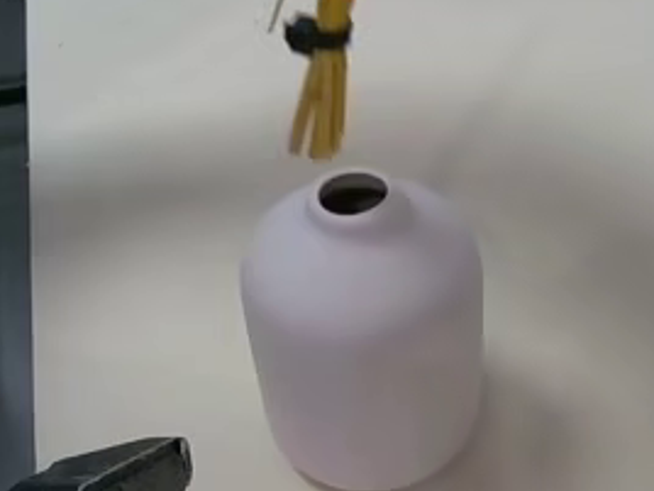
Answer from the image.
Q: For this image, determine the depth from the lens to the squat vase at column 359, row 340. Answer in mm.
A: 251
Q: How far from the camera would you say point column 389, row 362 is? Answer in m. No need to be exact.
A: 0.26
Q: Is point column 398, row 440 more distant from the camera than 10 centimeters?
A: Yes.
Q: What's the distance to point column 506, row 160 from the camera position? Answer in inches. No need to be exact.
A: 17
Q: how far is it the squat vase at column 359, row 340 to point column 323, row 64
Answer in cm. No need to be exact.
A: 7
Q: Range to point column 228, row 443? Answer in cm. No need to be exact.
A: 32
